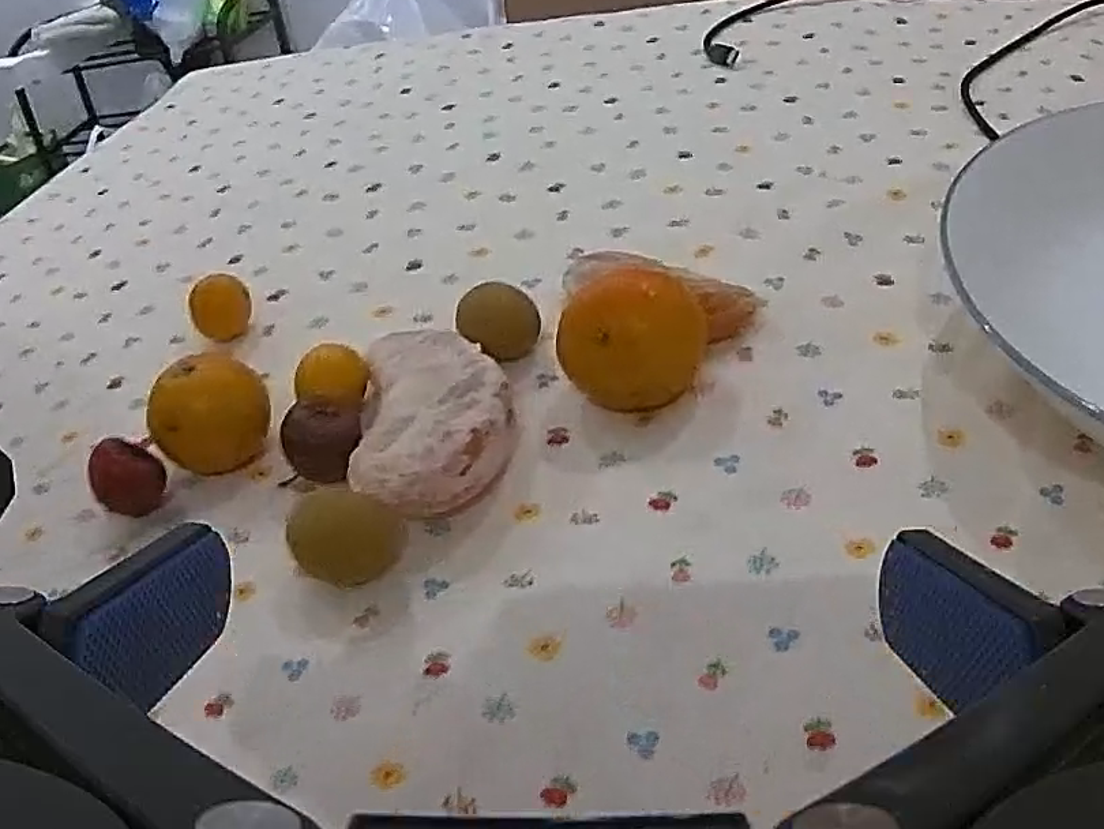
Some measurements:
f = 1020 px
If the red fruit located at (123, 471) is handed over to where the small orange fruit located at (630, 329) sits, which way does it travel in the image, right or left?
right

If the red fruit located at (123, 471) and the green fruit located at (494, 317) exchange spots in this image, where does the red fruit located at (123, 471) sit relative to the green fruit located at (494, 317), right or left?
right

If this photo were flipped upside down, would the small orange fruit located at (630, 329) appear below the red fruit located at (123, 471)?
yes

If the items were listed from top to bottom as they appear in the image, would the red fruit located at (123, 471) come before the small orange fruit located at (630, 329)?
no

